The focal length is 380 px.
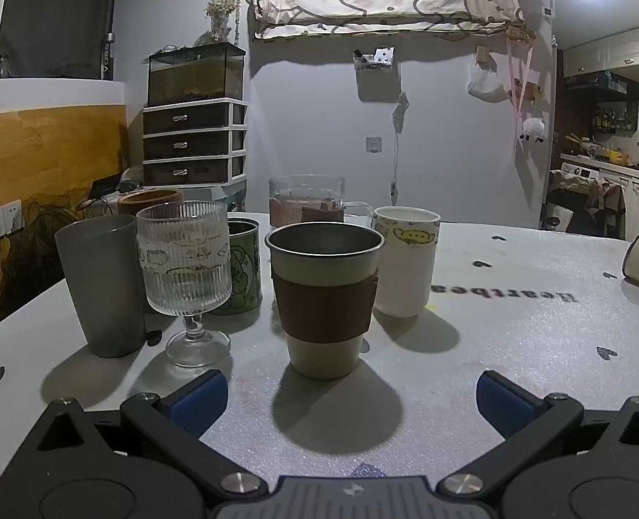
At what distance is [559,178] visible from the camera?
1266 mm

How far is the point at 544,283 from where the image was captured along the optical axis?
456 mm

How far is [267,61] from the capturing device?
1253 millimetres

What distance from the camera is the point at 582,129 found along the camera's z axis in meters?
2.83

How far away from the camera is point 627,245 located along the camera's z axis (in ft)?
2.17

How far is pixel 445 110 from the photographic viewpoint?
1.22m

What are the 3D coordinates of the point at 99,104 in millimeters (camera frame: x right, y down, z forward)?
(-868, -614, 1207)

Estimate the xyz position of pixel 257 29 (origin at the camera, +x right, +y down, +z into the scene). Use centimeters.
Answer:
(-24.3, -84.1, 118.3)

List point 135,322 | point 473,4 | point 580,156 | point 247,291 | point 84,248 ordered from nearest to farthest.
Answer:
point 84,248 < point 135,322 < point 247,291 < point 473,4 < point 580,156

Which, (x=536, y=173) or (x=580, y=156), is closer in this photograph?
(x=536, y=173)

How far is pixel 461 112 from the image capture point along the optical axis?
47.68 inches

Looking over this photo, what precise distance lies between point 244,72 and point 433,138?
739 mm

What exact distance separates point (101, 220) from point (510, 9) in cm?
137.9

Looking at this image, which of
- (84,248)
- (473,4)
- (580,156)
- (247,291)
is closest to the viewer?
(84,248)

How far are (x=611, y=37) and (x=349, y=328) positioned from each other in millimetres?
3212

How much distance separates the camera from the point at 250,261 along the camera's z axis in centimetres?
37.6

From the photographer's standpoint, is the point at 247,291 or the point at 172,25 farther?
the point at 172,25

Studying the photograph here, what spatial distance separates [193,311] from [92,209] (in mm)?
1124

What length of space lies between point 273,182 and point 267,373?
0.19 meters

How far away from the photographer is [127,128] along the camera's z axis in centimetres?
139.1

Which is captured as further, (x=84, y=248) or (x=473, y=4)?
(x=473, y=4)

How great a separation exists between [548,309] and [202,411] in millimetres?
407

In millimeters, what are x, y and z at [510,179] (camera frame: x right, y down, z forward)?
(702, -308, 1253)
